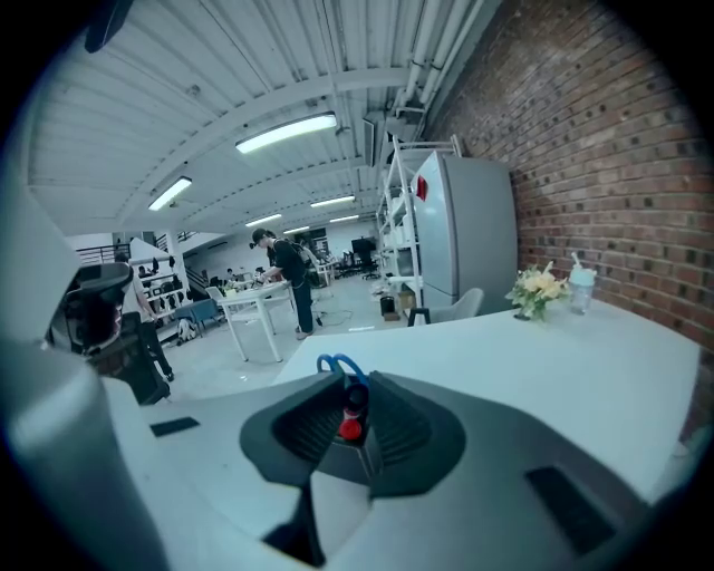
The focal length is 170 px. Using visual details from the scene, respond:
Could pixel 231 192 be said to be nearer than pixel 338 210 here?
Yes

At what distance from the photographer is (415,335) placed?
1.640 feet

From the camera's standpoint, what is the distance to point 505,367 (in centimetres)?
27.4

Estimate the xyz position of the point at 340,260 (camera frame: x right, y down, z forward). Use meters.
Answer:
(-0.461, -0.755, 4.531)

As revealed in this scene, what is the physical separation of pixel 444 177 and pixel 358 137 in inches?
97.65

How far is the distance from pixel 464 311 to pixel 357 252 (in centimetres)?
397.3

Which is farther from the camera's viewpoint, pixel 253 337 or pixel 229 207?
pixel 229 207

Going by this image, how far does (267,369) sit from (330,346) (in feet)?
5.155

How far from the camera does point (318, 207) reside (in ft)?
13.743

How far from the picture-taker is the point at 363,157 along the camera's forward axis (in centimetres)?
290.5

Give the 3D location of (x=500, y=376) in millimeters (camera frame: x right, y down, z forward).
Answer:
(292, 181, 259)

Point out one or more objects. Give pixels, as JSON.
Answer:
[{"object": "red-capped black pen", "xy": [350, 424]}]

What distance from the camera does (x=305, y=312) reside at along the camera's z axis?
2.210 metres

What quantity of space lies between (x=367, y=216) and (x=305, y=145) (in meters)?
2.441

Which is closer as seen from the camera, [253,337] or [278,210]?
[253,337]

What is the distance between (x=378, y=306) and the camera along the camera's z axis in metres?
3.003

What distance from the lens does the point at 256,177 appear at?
2.808 metres

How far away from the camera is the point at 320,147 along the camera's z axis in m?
2.395
